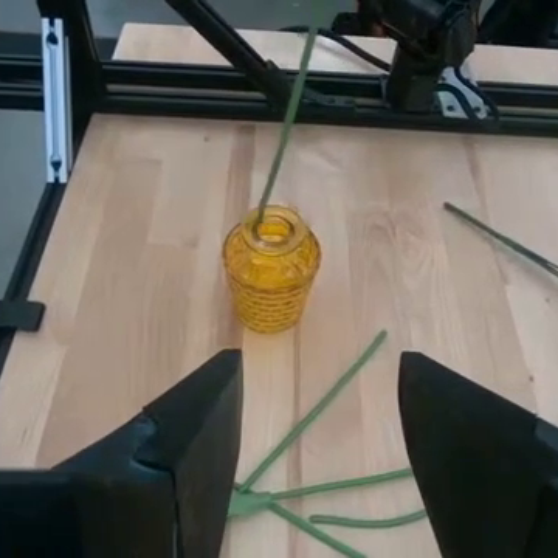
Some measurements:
(1) I want to point straight at the green stem at (310, 417). In my camera view, up or down?
Solution: down
(2) How far ahead, along the approach direction, is the yellow vase from the gripper fingers (cm)? Leave out the unit.
Solution: 23.6
(3) Estimate how much forward motion is left before the fingertips draw even with the green stem at (310, 417). Report lengths in cm. Leave out the unit.
Solution: 22.0
(4) Relative to the gripper, how far over to the left or right is the yellow vase (cm)?
Solution: left: 1.5
